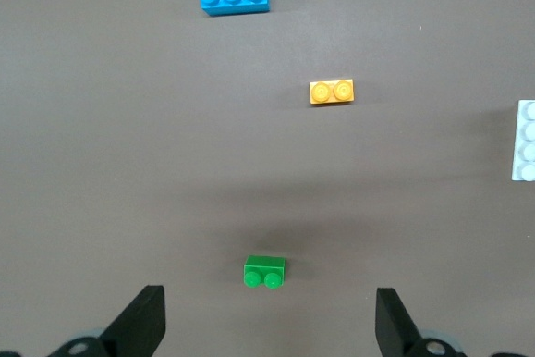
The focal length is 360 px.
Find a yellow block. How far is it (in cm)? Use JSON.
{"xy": [338, 91], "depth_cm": 51.5}
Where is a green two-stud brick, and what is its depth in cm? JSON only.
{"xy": [264, 270], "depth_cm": 57.1}
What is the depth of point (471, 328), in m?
0.61
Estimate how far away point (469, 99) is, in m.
0.55
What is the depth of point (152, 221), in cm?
59.5
